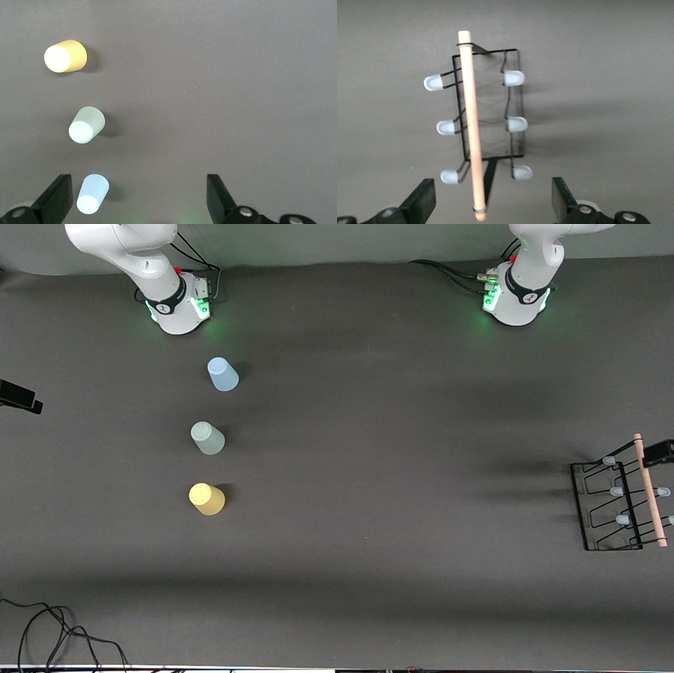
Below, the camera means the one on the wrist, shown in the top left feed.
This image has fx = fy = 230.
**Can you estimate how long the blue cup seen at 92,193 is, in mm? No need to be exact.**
102

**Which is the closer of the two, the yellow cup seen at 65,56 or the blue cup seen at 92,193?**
yellow cup

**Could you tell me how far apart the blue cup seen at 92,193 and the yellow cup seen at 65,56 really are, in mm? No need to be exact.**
346

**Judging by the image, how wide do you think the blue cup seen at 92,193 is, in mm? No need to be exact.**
67

